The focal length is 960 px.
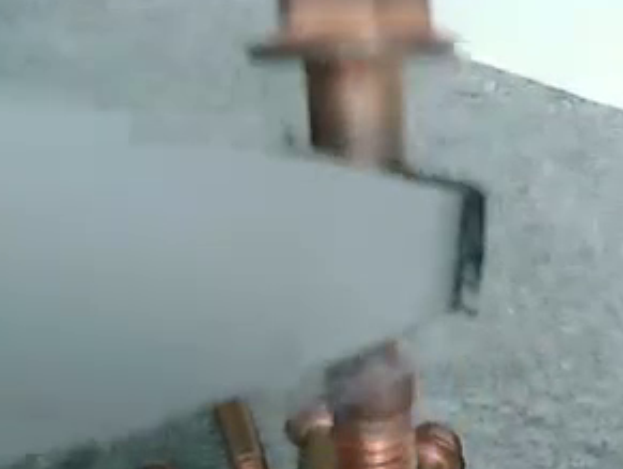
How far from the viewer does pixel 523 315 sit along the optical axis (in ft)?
1.086

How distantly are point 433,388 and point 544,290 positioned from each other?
7.3cm

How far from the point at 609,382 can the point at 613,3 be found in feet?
0.763

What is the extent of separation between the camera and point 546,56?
0.498 m

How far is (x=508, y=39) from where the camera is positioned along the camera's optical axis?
0.510 metres

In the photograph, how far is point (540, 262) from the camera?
1.183 feet

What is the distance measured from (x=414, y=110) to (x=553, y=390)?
198 mm

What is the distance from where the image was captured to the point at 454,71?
0.504m

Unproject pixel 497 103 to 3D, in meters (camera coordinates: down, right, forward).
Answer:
(-0.064, 0.091, 0.474)

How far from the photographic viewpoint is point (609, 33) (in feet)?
1.550

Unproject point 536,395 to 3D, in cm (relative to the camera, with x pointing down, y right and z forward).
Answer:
(5.1, 7.1, 29.7)

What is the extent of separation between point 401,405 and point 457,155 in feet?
1.085

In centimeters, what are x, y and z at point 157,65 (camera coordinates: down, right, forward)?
(-8.0, -7.3, 48.6)

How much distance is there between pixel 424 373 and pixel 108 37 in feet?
0.936

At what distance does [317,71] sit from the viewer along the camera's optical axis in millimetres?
98

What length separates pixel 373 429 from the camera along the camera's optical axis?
4.15 inches

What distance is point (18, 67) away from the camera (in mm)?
474

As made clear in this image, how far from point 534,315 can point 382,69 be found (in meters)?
0.249
